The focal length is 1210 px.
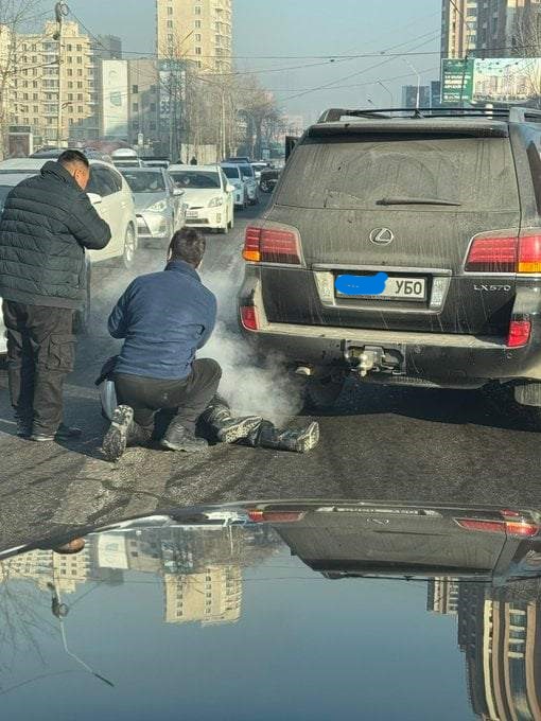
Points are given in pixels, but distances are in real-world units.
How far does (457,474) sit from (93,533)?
4.00m

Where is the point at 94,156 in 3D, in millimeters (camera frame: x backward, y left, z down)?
(-19578, 2850, -3315)

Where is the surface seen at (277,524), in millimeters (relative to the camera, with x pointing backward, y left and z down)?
(-3146, -18, 428)

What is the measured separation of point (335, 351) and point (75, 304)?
173 centimetres

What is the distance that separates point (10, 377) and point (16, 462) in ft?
2.84

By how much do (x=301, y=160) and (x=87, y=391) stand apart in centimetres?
293

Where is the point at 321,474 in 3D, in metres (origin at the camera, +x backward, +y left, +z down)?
(-6.82, -0.29, 0.64)

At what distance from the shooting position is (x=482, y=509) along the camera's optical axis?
3.44 metres

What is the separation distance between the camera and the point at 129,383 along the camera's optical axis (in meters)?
7.03

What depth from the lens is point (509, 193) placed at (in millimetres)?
6859

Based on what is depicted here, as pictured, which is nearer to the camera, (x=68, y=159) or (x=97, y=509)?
(x=97, y=509)

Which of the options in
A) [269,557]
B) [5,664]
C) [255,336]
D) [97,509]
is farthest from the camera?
[255,336]

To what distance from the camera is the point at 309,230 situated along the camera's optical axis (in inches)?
283

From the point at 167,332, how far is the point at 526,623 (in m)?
4.96

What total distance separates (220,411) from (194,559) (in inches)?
186

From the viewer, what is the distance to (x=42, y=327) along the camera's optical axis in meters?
7.60

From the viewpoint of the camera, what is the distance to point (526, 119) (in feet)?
25.2

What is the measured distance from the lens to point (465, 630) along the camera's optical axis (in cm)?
230

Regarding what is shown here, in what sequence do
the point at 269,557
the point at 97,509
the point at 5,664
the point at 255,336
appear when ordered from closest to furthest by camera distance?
the point at 5,664 < the point at 269,557 < the point at 97,509 < the point at 255,336

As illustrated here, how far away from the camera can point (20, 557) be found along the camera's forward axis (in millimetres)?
2963

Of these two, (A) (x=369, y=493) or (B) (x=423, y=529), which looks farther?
(A) (x=369, y=493)

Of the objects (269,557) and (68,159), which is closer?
(269,557)

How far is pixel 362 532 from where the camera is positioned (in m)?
3.00
